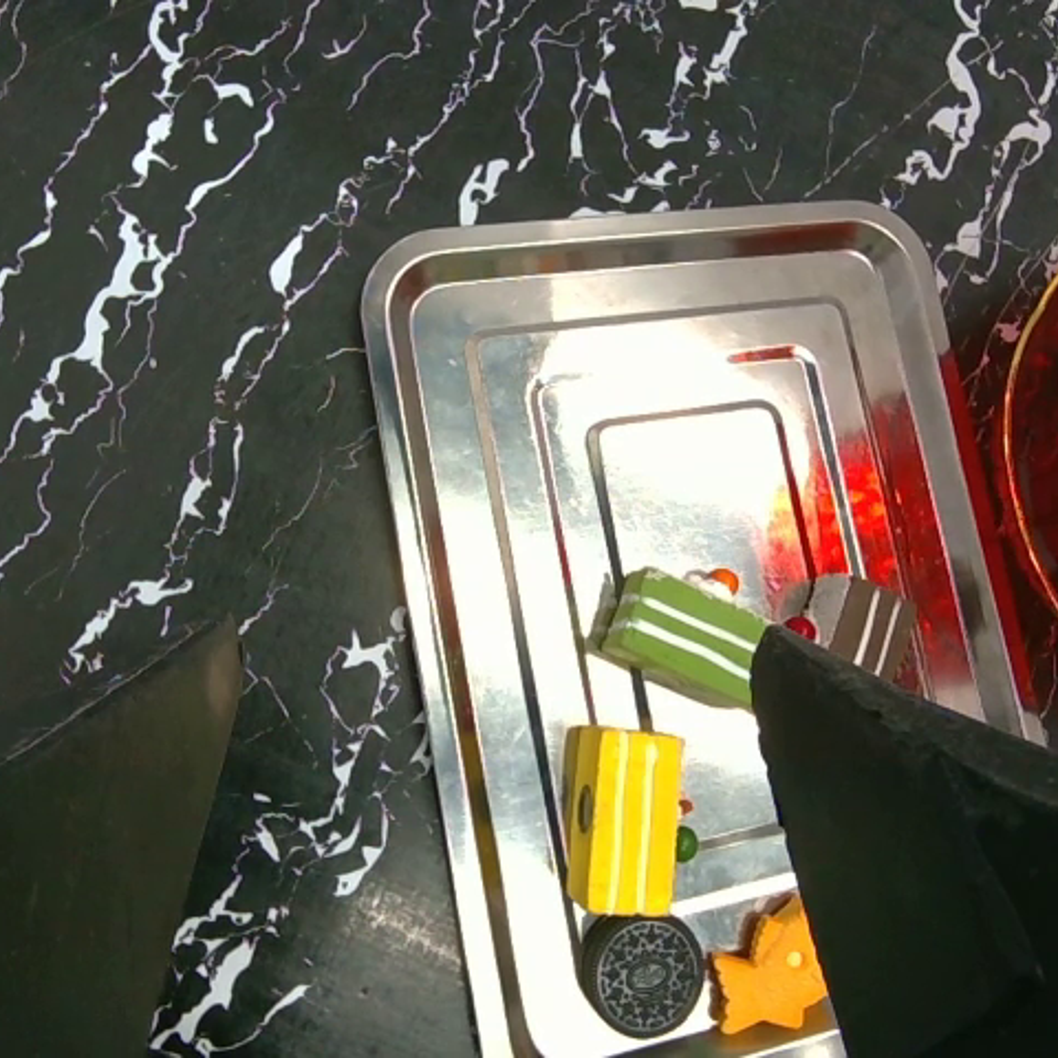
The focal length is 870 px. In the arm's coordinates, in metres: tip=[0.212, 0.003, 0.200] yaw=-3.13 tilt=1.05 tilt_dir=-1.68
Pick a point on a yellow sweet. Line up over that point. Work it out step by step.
Yellow sweet: at (622, 772)
Where the gripper would land: (404, 664)
Offset right in the image ≈ 0.077 m
Offset up in the image ≈ -0.039 m
Image right, in the arm's axes = (cos(yaw), sin(yaw)) = (cos(-3.13), sin(-3.13)) = (-1.000, -0.012)
Image up, in the arm's axes = (-sin(yaw), cos(yaw)) = (0.012, -1.000)
Move = offset right × image right + offset up × image up = 0.077 × (-1.000, -0.012) + (-0.039) × (0.012, -1.000) = (-0.077, 0.038) m
New position = tip + move = (0.212, 0.003) + (-0.077, 0.038) = (0.135, 0.041) m
Distance to move = √((-0.077)² + 0.038²) = 0.086 m
Lined up to begin with (within 0.02 m)? 0.086 ≥ 0.02, so no
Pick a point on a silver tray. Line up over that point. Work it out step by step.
Silver tray: at (673, 391)
Where the gripper would land: (404, 664)
Offset right in the image ≈ 0.111 m
Offset up in the image ≈ 0.116 m
Image right, in the arm's axes = (cos(yaw), sin(yaw)) = (cos(-3.13), sin(-3.13)) = (-1.000, -0.012)
Image up, in the arm's axes = (-sin(yaw), cos(yaw)) = (0.012, -1.000)
Move = offset right × image right + offset up × image up = 0.111 × (-1.000, -0.012) + 0.116 × (0.012, -1.000) = (-0.110, -0.117) m
New position = tip + move = (0.212, 0.003) + (-0.110, -0.117) = (0.102, -0.114) m
Distance to move = √((-0.110)² + (-0.117)²) = 0.161 m
Lined up to begin with (within 0.02 m)? 0.161 ≥ 0.02, so no
